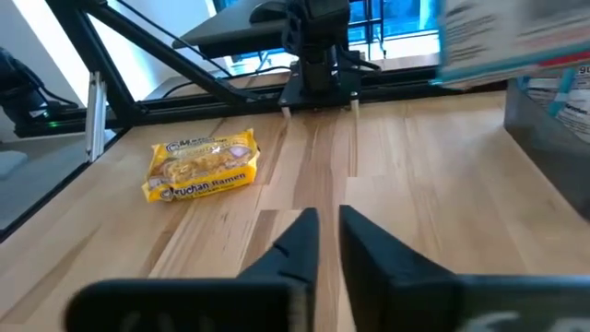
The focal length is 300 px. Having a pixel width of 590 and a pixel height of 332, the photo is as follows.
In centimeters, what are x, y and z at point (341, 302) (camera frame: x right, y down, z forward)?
(3.0, 10.1, 22.1)

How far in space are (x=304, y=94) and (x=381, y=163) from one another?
192 millimetres

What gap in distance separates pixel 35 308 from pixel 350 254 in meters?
0.331

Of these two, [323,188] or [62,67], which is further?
[62,67]

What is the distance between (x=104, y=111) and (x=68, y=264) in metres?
0.299

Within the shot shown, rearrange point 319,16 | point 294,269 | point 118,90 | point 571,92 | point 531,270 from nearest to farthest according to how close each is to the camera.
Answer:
point 294,269 → point 531,270 → point 571,92 → point 319,16 → point 118,90

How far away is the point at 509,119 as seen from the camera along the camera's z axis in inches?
13.22

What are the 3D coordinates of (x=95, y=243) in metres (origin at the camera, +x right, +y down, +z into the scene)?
(-0.224, 0.084, 0.322)

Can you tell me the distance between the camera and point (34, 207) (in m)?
0.402

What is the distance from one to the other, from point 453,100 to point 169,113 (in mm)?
467

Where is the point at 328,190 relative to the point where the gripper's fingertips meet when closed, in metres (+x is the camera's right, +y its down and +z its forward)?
(0.019, 0.008, 0.212)

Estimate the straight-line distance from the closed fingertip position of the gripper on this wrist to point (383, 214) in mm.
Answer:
185

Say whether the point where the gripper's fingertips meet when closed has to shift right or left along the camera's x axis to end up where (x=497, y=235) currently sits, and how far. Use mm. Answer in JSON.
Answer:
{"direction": "right", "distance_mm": 148}

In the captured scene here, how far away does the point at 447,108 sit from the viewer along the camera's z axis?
1.335 feet

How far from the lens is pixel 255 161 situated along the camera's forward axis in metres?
0.361

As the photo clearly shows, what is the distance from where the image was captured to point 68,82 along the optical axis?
7.966 ft

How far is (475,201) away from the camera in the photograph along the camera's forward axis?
0.271m

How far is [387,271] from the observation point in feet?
0.198

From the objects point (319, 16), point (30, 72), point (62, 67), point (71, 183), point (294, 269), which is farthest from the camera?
point (62, 67)

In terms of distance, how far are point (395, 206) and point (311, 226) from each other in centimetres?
22.0

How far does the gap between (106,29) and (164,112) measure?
0.516ft

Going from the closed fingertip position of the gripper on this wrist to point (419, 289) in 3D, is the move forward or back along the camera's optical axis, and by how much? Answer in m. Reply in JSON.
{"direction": "back", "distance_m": 0.063}

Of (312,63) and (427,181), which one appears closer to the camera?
(427,181)

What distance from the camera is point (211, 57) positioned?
0.783 m

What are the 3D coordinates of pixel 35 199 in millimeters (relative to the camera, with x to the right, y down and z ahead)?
(-376, 48, 418)

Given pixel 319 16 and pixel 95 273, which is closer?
pixel 95 273

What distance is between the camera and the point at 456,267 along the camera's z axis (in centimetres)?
22.5
